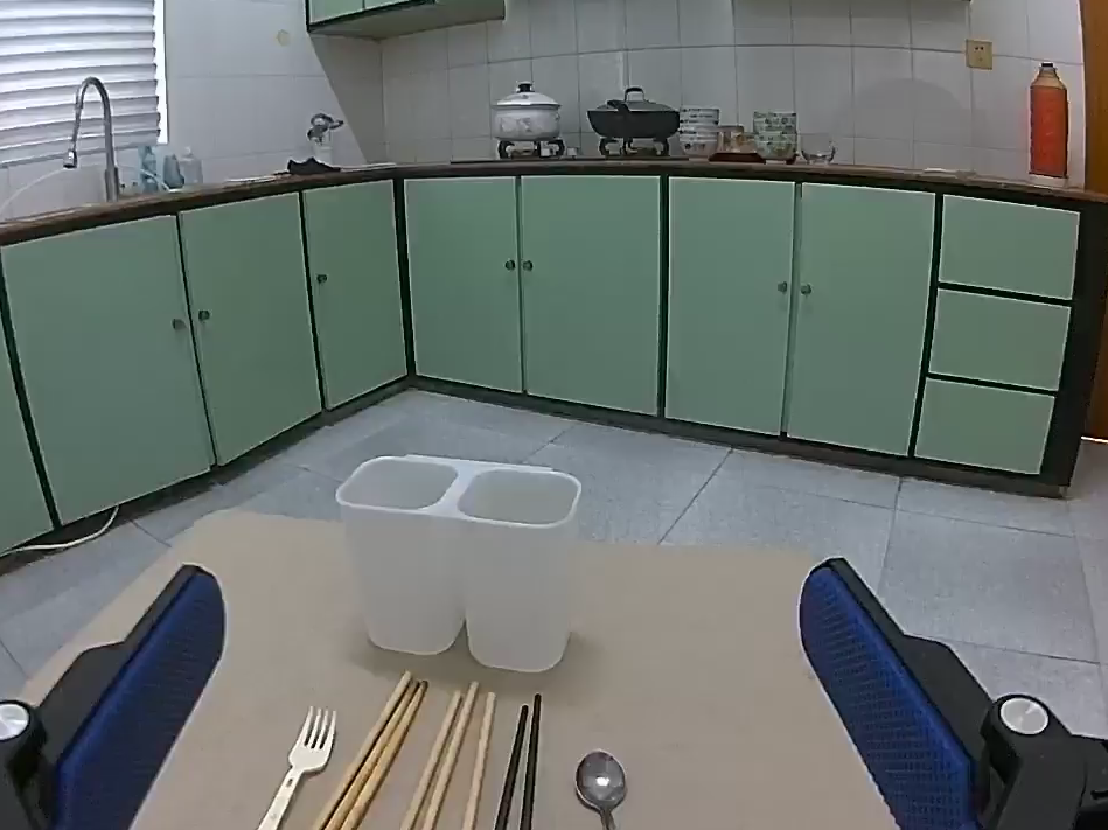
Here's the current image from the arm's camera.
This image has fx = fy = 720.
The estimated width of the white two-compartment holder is 5.6 inches.
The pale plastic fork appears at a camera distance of 14.8 inches.
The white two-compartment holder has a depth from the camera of 16.6 inches.
